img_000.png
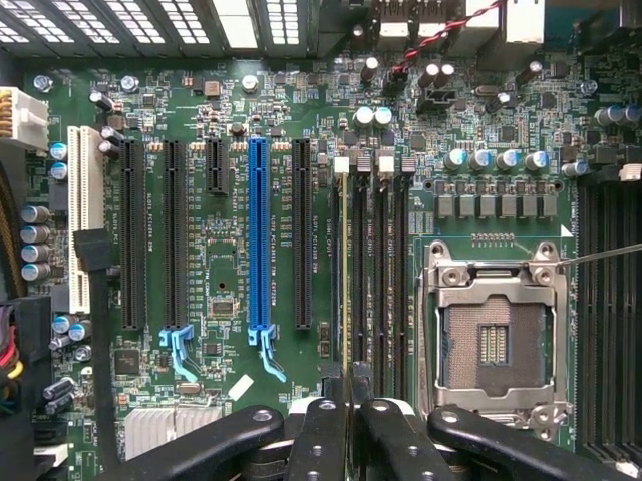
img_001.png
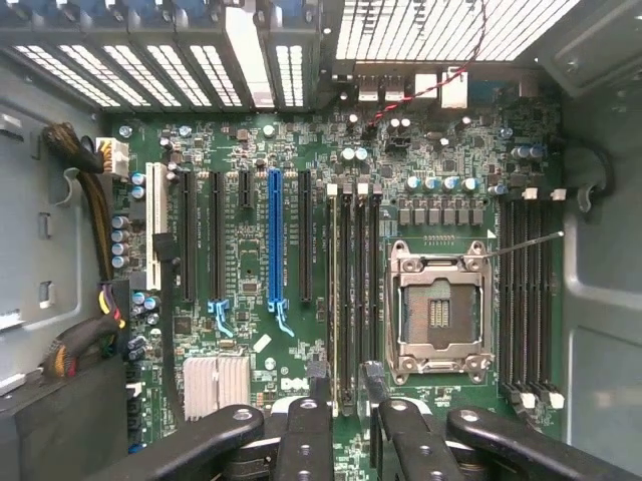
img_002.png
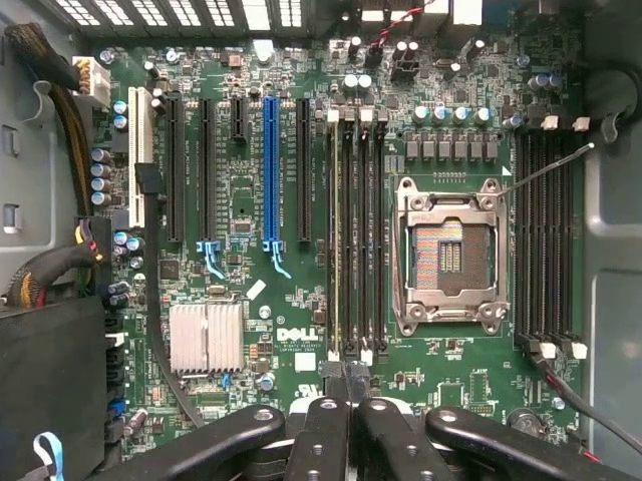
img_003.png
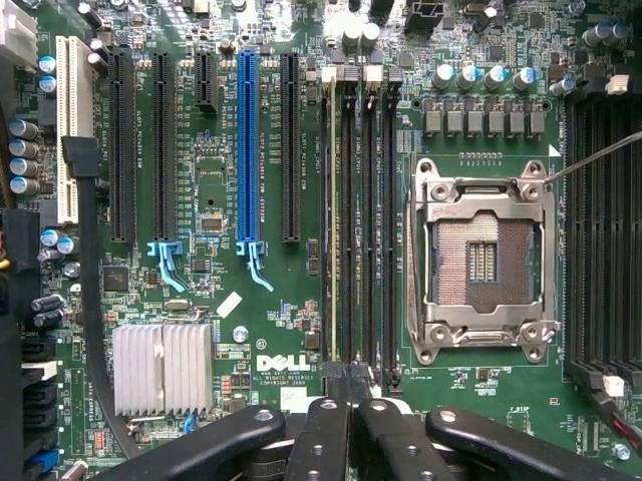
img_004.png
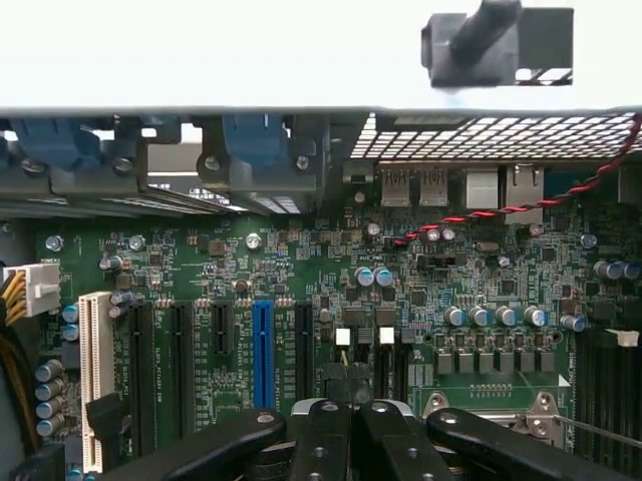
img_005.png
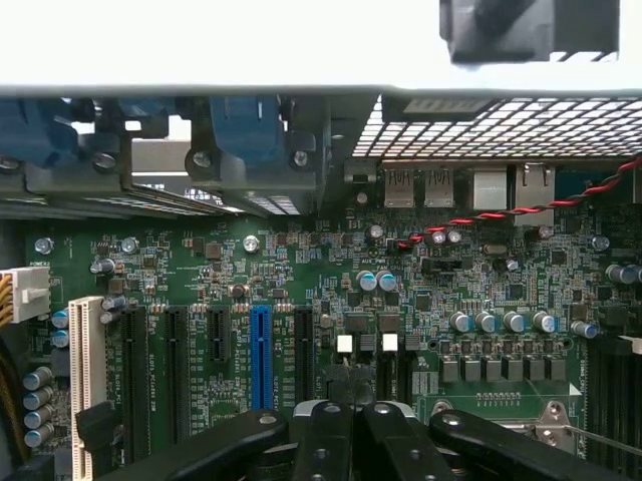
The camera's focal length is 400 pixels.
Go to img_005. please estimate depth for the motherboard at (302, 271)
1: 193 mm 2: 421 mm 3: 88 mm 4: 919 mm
1: 193 mm

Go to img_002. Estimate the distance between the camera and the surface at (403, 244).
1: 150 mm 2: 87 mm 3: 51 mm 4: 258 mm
4: 258 mm

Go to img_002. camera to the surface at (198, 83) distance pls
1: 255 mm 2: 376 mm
1: 255 mm

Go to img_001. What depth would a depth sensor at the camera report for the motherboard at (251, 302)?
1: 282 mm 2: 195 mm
1: 282 mm

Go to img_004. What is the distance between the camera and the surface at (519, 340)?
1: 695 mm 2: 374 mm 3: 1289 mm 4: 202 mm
4: 202 mm

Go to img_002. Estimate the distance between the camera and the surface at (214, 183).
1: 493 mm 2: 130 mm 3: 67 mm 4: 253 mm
4: 253 mm

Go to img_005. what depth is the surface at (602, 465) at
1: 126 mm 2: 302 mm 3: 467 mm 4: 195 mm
4: 195 mm

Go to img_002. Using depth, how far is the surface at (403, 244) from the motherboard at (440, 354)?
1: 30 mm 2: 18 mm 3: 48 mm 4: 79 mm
4: 79 mm

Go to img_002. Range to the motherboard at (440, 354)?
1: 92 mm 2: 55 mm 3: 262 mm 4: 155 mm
3: 262 mm

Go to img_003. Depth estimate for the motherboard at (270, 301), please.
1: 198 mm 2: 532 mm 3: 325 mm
1: 198 mm

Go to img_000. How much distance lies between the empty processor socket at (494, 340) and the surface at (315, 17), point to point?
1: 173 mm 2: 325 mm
1: 173 mm

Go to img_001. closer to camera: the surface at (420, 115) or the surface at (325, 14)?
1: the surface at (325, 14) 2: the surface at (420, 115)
1: the surface at (325, 14)

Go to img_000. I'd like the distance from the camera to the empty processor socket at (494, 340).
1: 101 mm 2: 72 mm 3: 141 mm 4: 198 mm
4: 198 mm

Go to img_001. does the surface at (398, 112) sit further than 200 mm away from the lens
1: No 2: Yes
2: Yes

